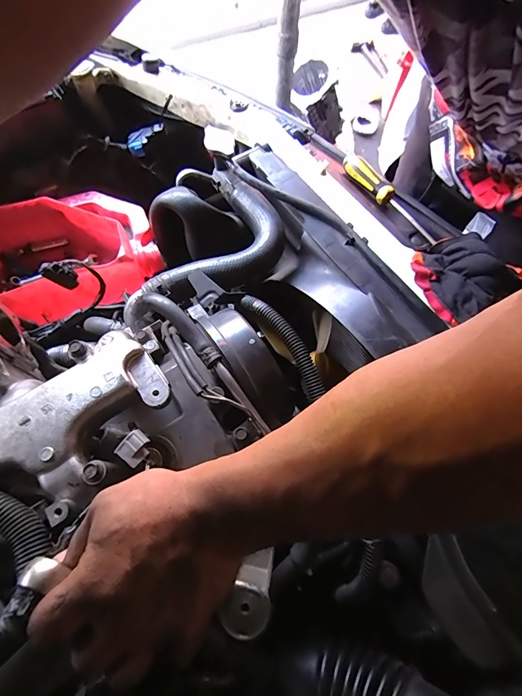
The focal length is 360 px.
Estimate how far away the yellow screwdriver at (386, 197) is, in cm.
57.9
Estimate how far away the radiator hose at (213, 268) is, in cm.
50.2
